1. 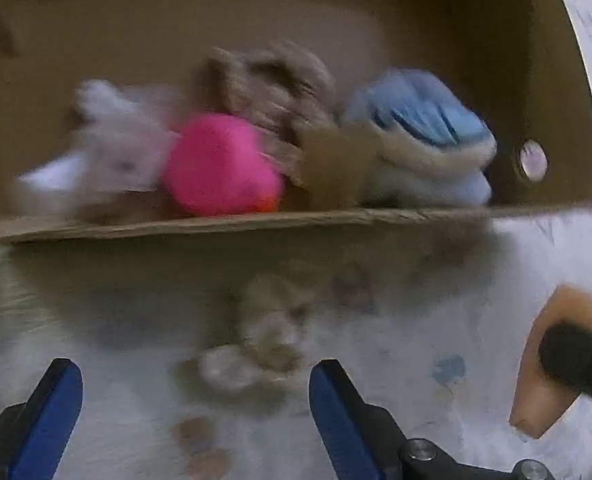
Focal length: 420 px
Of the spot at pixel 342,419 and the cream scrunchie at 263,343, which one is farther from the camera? The cream scrunchie at 263,343.
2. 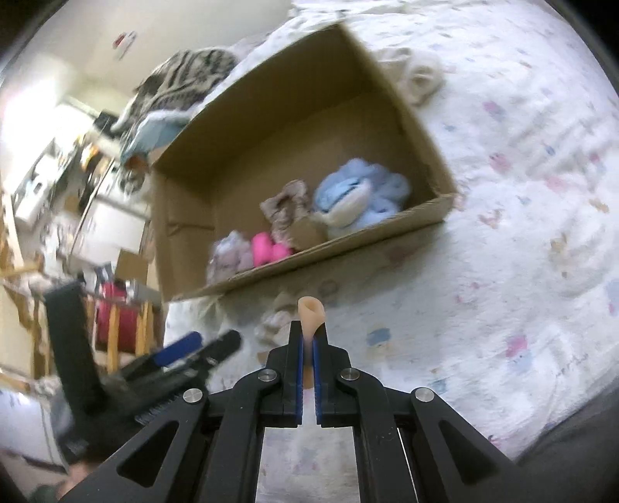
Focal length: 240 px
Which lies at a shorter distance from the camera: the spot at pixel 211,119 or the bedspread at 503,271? The bedspread at 503,271.
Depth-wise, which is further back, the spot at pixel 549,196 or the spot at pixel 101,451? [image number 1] The spot at pixel 549,196.
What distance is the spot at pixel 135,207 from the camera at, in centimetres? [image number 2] 224.4 centimeters.
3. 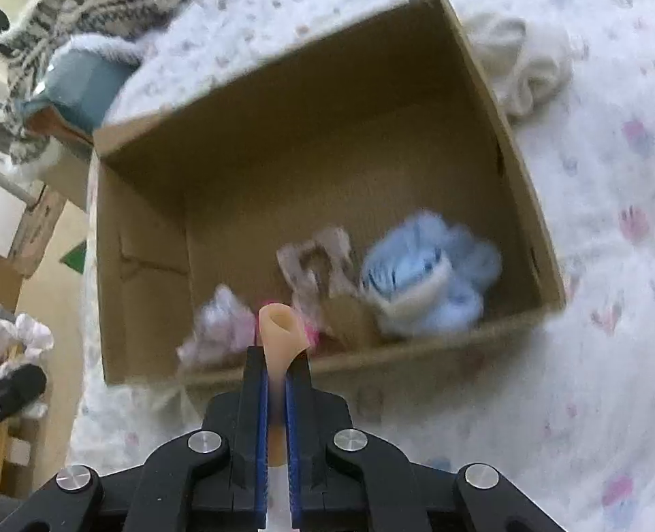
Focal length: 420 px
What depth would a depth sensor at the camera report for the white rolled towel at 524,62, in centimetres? 26.4 centimeters.
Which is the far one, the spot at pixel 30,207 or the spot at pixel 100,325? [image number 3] The spot at pixel 30,207.
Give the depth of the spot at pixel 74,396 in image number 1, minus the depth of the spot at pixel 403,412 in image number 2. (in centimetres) 3.3 centimeters.
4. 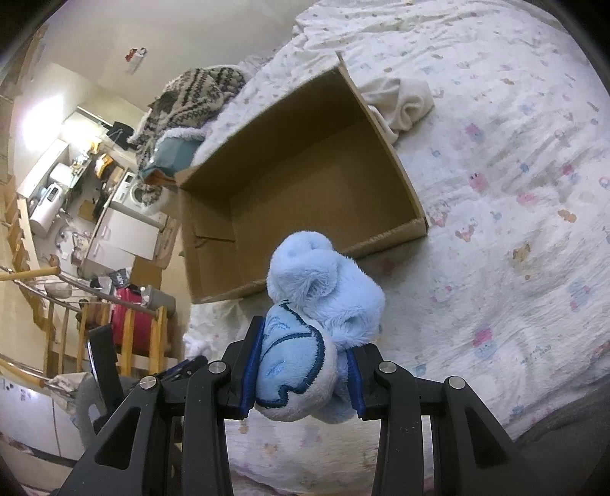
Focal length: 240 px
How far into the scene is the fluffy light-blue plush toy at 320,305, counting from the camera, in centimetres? 9.8 centimeters.
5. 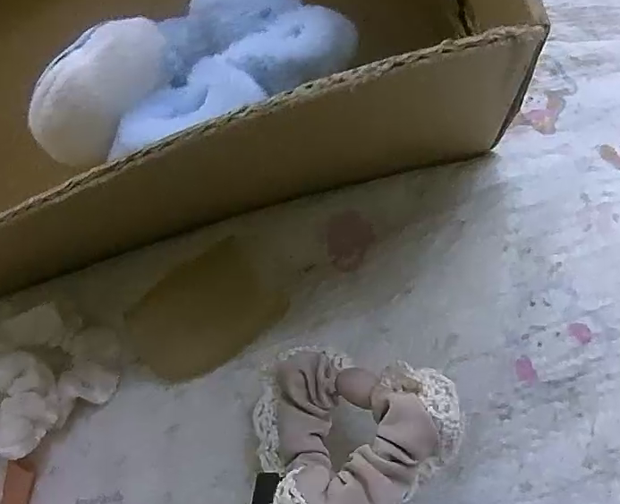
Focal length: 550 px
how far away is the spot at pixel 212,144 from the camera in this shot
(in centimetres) 10.0 centimeters.
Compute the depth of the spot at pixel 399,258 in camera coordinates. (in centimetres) 15.3 centimeters.
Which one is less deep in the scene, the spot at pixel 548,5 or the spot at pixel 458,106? The spot at pixel 458,106.
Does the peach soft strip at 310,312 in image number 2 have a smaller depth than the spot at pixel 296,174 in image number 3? Yes.
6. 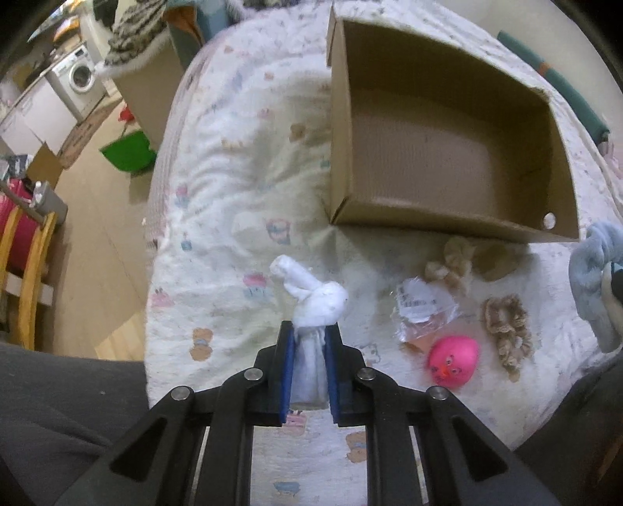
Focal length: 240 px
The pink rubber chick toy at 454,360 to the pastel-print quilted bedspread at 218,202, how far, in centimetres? 24.2 centimeters.
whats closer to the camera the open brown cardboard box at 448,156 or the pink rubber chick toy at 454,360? The pink rubber chick toy.
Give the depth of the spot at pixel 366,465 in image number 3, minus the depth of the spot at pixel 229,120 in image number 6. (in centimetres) -16.8 centimeters.
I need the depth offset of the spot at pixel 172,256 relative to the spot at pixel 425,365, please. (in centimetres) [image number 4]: 187.0 centimeters.
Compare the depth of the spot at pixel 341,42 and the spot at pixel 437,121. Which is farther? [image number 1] The spot at pixel 341,42.
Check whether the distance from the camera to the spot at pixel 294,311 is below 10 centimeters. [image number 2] No.
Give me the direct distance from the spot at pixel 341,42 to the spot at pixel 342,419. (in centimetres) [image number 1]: 21.3 centimeters.
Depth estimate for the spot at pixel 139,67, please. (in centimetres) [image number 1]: 18.8 centimeters.
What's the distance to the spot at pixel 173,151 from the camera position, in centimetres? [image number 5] 9.6 centimeters.
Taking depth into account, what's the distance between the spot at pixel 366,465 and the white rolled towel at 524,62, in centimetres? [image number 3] 30.5 centimeters.
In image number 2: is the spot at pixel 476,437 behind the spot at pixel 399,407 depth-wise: No.
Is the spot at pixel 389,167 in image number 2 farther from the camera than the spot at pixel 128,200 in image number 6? No.
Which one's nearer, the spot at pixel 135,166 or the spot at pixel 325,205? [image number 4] The spot at pixel 325,205.
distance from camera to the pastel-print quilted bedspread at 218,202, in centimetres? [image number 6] 20.9 centimeters.
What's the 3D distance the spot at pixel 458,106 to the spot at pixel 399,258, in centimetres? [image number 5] 5.2 centimeters.
